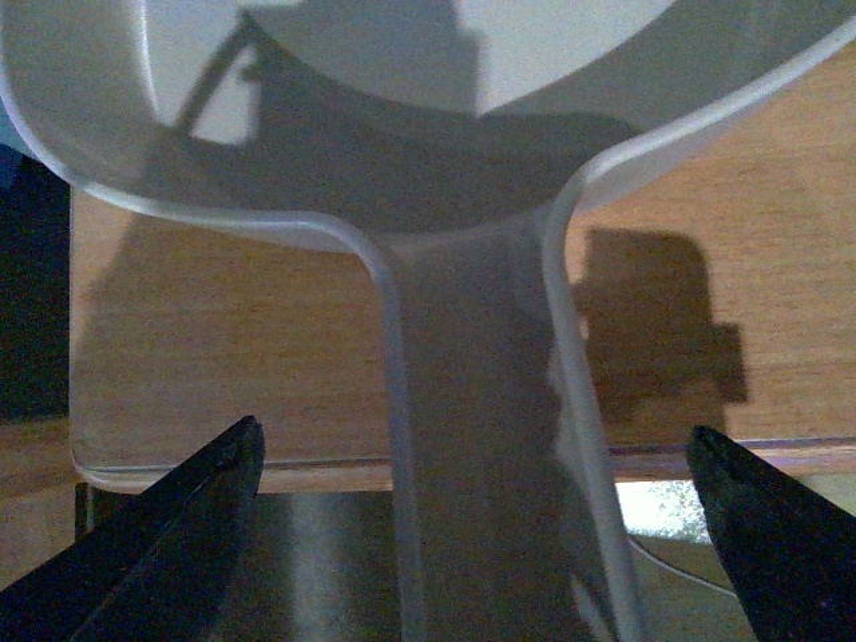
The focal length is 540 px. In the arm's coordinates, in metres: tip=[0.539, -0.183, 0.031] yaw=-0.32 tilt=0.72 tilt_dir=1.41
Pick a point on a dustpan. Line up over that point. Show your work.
Dustpan: pixel (403, 175)
Going straight down, the gripper lands at: (479, 438)
Error right in the image ~ -0.022 m
Error up in the image ~ 0.076 m
Image right, in the arm's axes = (cos(yaw), sin(yaw)) = (cos(-0.32), sin(-0.32)) = (0.949, -0.315)
Image up, in the arm's axes = (-sin(yaw), cos(yaw)) = (0.315, 0.949)
Move = error right * image right + error up * image up = -0.022 * (0.949, -0.315) + 0.076 * (0.315, 0.949) = (0.003, 0.079) m
New position = tip + move = (0.539, -0.183) + (0.003, 0.079) = (0.542, -0.104) m
Length of the move = sqrt(0.003**2 + 0.079**2) = 0.079 m
Lined up to begin with (within 0.02 m)? 0.079 >= 0.02, so no
